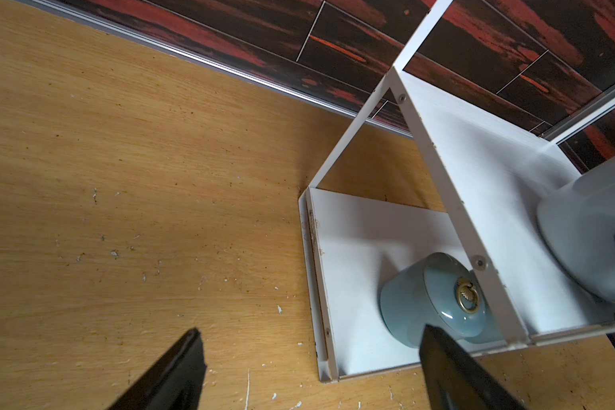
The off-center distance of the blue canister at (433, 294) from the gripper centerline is 10.9 centimeters to the right.
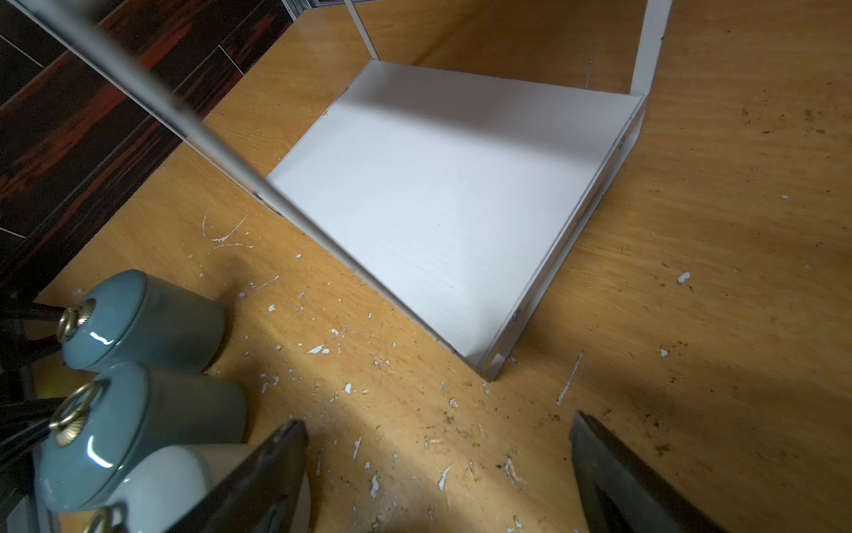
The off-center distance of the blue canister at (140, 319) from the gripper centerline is 22.2 centimeters to the left.
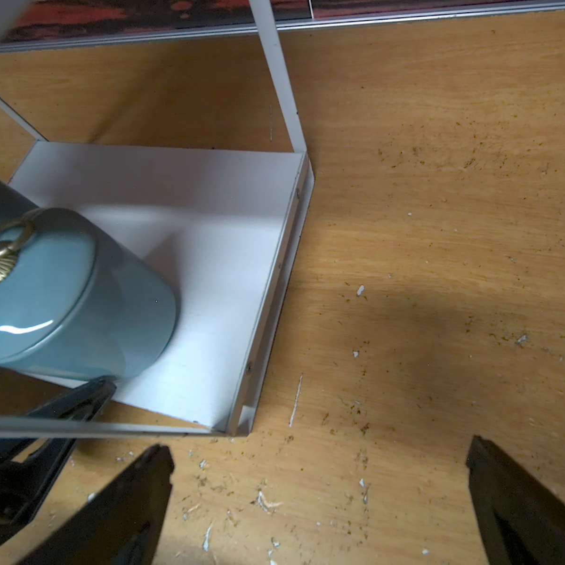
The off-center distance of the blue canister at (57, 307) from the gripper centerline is 11.4 centimeters to the left.
